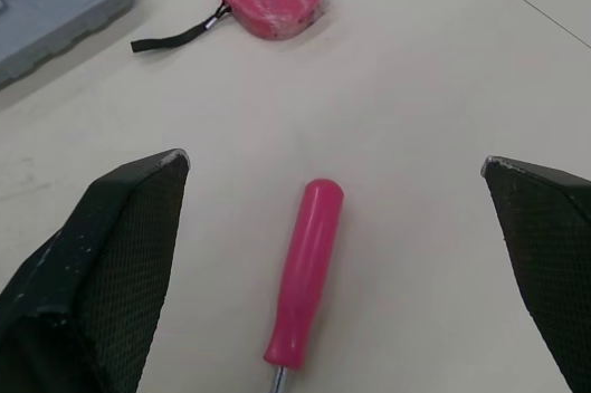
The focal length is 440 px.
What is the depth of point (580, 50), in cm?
27.8
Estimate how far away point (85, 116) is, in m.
0.25
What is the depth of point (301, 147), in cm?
24.2
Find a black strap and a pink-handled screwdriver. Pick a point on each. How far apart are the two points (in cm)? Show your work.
Black strap: at (182, 38), depth ≈ 26.6 cm
Pink-handled screwdriver: at (318, 216), depth ≈ 20.5 cm
Offset across the image ≈ 12.7 cm
Depth offset = 26.6 - 20.5 = 6.1 cm
Straight-line distance = sqrt(offset across the image^2 + depth offset^2) = sqrt(12.7^2 + 6.1^2) = 14.1 cm
